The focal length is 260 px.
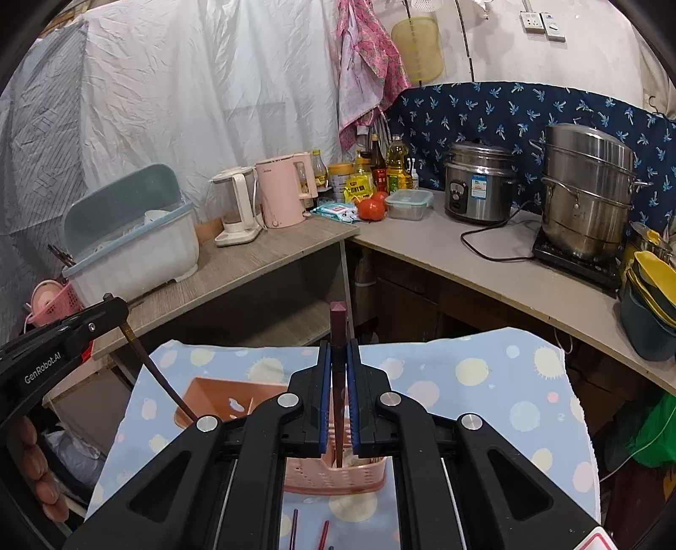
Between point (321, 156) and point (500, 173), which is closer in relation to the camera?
point (500, 173)

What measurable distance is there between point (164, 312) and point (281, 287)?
0.633m

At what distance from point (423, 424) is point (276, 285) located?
3.508 ft

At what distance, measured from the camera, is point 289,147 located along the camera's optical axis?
0.935m

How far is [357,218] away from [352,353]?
0.804 metres

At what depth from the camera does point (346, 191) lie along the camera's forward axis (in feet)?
3.115

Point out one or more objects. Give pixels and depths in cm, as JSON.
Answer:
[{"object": "maroon chopstick", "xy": [338, 326], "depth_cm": 10.8}]

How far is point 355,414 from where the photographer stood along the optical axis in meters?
0.073

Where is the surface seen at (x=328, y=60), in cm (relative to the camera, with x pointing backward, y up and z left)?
(-82.7, 96.9, 5.2)

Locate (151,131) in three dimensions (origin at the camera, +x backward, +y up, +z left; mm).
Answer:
(-558, 483, 594)

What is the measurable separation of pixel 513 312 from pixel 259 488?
0.611m

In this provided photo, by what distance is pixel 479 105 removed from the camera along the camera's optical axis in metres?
0.736

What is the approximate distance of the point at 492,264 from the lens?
0.556 meters

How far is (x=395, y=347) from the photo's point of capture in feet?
1.315

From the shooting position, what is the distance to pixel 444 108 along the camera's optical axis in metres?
0.867

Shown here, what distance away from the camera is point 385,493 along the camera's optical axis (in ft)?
0.729

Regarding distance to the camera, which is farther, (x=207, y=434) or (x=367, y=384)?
(x=367, y=384)

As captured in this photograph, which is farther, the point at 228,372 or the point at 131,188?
the point at 131,188
